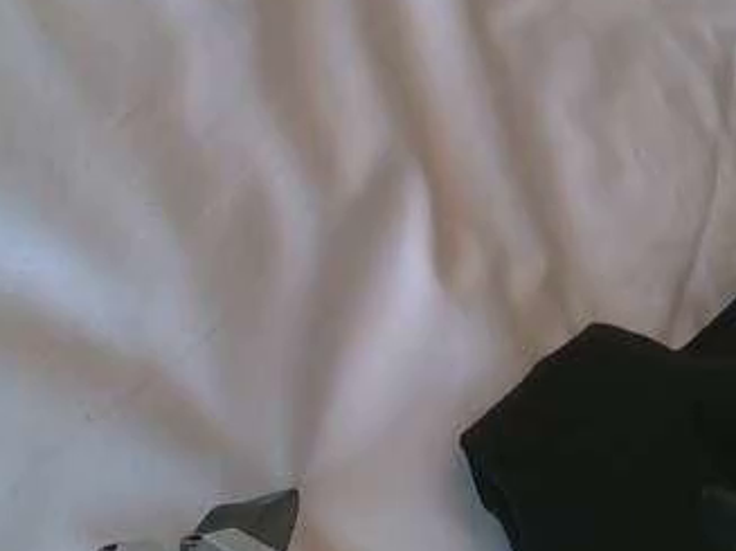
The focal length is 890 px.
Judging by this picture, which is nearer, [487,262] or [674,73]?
[487,262]

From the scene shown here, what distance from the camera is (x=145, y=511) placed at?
0.182 meters

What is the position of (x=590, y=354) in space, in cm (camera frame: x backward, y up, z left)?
(-27.8, -2.5, -7.1)

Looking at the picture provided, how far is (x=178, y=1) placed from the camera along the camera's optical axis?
0.250 m

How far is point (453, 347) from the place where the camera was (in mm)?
248

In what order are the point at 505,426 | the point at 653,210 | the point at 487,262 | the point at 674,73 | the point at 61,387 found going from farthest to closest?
the point at 674,73
the point at 653,210
the point at 487,262
the point at 505,426
the point at 61,387

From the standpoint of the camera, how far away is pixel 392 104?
29.5cm

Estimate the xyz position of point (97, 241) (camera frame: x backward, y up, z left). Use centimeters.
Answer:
(-20.2, 0.7, 5.9)

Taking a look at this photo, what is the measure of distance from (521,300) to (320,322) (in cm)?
8.1

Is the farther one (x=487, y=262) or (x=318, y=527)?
(x=487, y=262)

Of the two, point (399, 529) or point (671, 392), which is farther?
point (671, 392)

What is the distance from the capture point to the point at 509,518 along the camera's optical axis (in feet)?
0.758

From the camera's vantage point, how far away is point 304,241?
235 millimetres

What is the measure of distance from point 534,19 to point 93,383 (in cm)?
28.3

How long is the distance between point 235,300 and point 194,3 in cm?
9.2

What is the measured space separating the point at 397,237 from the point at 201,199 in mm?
61

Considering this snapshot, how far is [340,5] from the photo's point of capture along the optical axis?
1.009 feet

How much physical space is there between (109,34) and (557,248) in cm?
16.4

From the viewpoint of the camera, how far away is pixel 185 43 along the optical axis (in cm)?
24.3

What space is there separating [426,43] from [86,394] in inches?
7.84

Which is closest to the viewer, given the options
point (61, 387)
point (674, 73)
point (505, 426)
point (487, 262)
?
point (61, 387)

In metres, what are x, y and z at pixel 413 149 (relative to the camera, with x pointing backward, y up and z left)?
(-0.287, 0.040, -0.015)

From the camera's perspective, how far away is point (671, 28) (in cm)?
48.8
